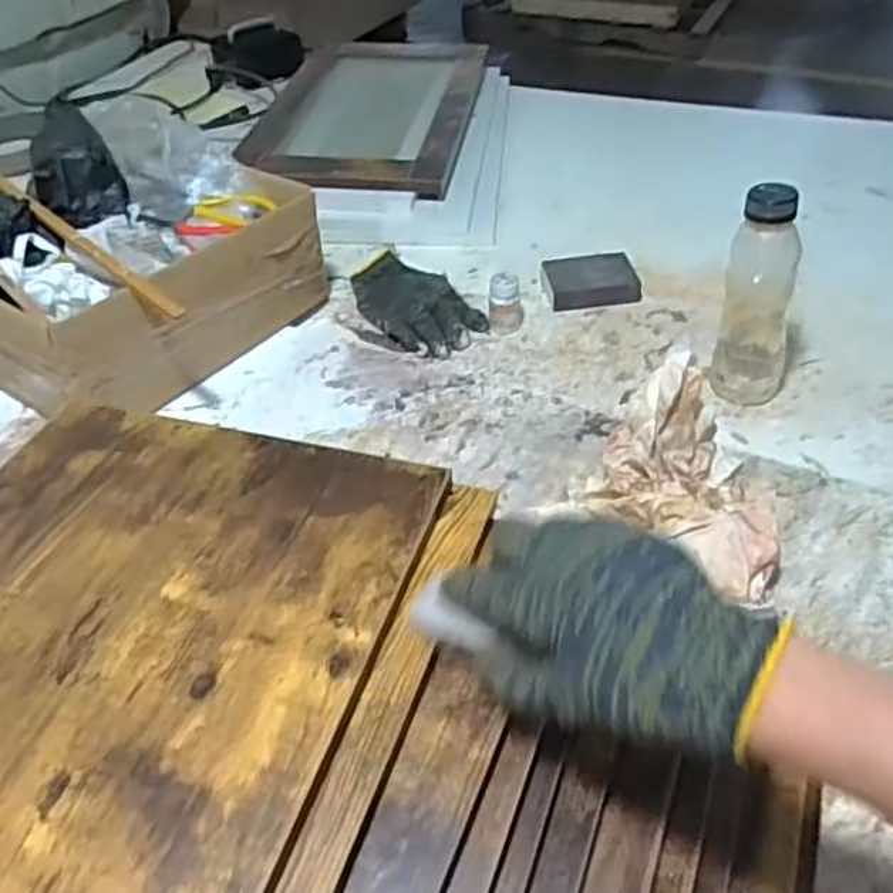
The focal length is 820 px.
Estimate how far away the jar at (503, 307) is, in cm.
85.3
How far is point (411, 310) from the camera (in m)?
0.89
